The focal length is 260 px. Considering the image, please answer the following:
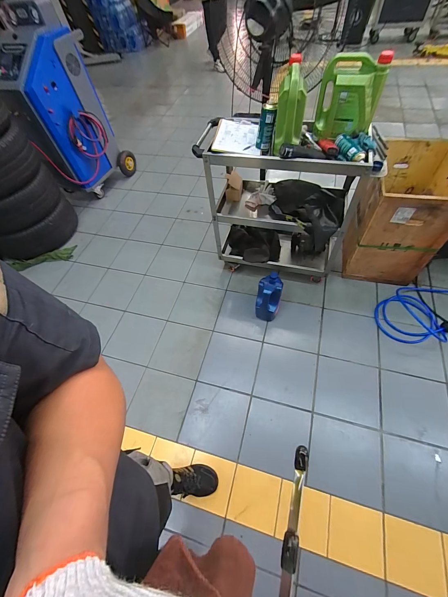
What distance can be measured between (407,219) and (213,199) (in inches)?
38.64

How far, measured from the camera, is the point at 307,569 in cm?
103.7

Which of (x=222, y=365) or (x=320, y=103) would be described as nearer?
(x=320, y=103)

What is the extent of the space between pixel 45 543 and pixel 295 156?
1.23m

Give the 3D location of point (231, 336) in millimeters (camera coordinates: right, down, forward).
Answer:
(47, 235, 1575)

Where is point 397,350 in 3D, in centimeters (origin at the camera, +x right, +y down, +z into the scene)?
(99.2, 29.8, 146.2)

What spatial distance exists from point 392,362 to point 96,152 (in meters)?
2.67

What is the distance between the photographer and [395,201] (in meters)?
1.21

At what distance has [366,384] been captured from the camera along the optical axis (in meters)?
1.36

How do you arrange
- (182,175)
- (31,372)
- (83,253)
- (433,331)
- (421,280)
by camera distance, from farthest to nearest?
(182,175)
(83,253)
(421,280)
(433,331)
(31,372)

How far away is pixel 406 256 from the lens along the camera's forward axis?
4.799 feet

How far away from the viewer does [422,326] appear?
150.0cm

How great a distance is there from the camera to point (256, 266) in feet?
5.58

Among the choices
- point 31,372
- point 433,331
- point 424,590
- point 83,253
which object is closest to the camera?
point 31,372

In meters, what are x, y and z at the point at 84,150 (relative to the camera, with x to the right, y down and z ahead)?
(-1.164, -1.239, 2.137)

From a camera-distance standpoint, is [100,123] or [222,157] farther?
[100,123]

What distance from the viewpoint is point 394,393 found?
1344mm

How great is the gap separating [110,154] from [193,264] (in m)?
1.51

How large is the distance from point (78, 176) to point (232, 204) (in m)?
1.63

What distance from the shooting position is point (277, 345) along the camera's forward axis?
1.52 metres

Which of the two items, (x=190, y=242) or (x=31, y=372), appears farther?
(x=190, y=242)

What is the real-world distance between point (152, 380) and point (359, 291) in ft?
4.64

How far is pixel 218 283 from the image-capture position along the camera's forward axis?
5.802ft
